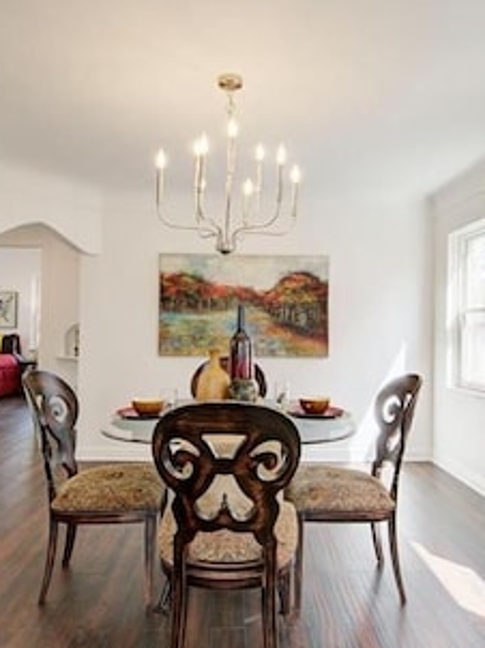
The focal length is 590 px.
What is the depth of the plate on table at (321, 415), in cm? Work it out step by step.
Edge pixels: (288, 412), (345, 413)
Real size: about 27.7 cm
Apparent size = sqrt((345 - 288)^2 + (413 - 412)^2) = 57 px
Distance = focal length * real size / apparent size = 590 * 27.7 / 57 = 286.7 cm
